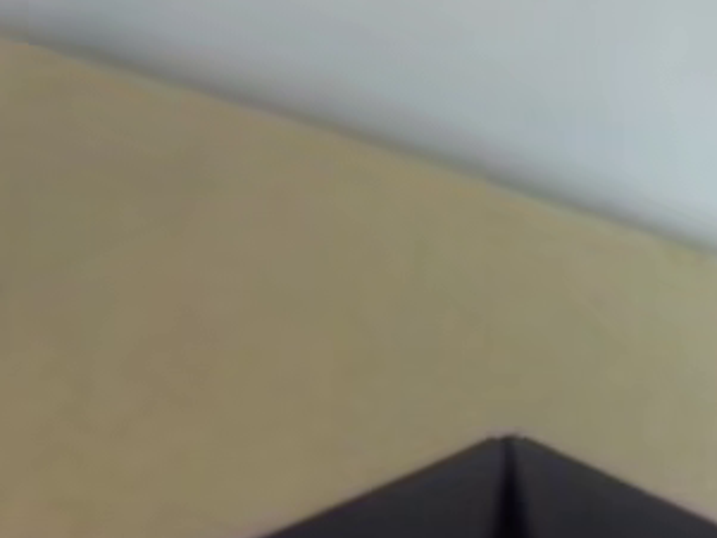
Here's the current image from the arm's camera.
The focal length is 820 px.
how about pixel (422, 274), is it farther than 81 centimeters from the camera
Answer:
No.
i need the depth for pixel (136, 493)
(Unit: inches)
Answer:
Roughly 12.2 inches from the viewpoint.
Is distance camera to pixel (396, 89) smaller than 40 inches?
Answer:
Yes.
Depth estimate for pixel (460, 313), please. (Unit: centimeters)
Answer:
Roughly 44.2 centimeters from the viewpoint.
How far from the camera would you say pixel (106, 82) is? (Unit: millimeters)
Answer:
About 485 millimeters.
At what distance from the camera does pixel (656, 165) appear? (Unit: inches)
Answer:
Roughly 26.0 inches.
